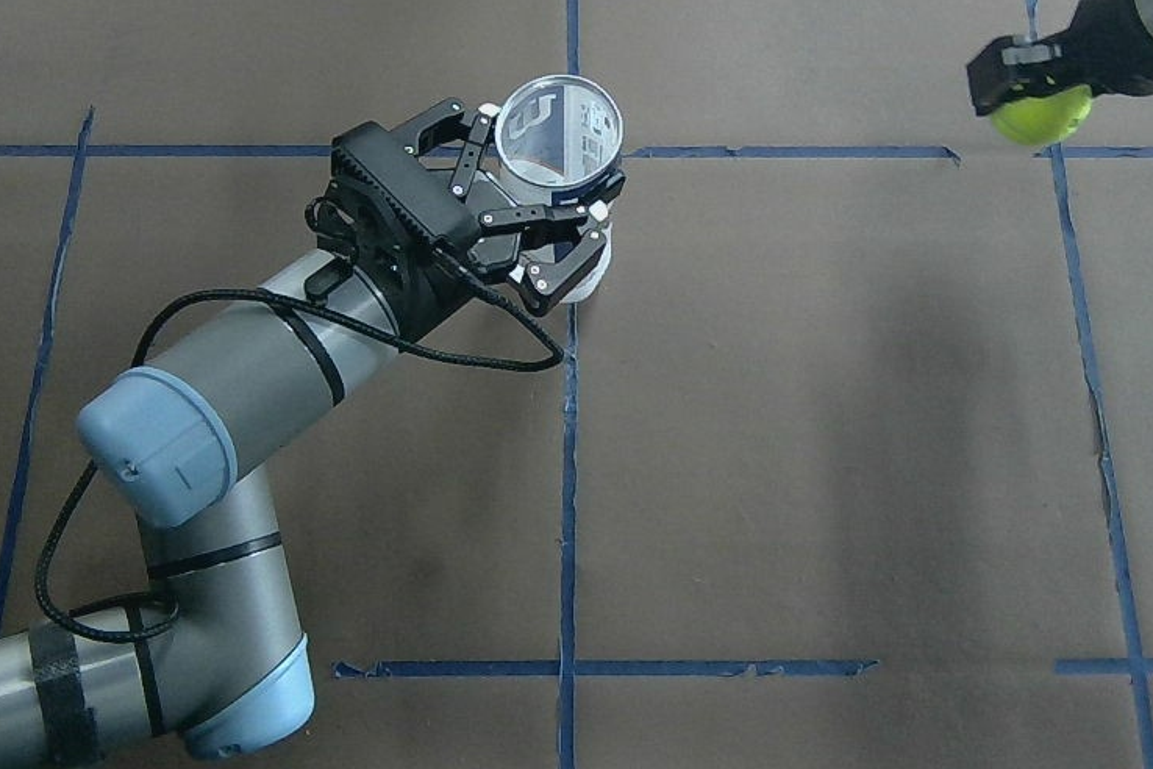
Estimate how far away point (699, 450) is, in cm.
81.3
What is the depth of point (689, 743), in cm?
73.8
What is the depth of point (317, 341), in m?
0.553
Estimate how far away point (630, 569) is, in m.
0.783
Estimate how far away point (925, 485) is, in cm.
80.3
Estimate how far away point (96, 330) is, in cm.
84.0
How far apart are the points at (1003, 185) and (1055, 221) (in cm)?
4.9
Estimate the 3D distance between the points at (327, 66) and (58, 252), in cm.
26.1
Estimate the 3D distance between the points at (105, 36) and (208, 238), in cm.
21.7
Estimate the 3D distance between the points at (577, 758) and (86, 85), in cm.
66.2
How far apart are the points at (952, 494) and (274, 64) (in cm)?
64.6
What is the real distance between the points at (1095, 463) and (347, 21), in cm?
69.9
